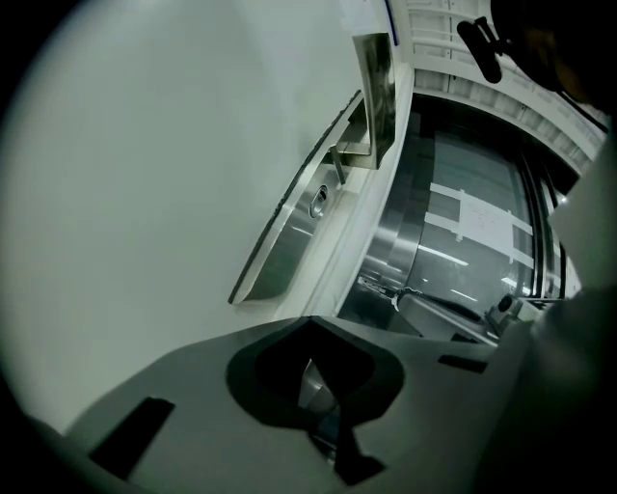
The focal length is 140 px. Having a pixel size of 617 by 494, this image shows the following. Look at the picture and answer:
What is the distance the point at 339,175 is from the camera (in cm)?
17.0

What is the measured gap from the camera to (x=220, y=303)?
10.2cm

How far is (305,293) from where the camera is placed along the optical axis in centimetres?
18.7

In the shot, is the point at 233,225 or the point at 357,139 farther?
the point at 357,139

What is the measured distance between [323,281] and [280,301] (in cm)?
6.4

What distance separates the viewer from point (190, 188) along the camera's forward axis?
0.204 feet

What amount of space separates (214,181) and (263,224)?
2.10 inches

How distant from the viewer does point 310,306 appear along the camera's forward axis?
19.0 centimetres

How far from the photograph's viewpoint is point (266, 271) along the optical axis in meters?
0.127

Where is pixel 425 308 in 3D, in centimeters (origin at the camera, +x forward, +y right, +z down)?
(9.5, 9.6, 5.1)

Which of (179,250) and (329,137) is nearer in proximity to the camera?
(179,250)

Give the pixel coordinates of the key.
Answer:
(377, 288)

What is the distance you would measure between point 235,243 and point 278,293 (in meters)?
0.081

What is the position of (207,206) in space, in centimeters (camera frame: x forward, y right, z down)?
(7.5, -6.0, -2.3)

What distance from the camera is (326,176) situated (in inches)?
5.92

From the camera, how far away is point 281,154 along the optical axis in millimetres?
106

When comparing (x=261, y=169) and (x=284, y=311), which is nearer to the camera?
(x=261, y=169)

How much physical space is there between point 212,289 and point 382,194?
12.63 inches
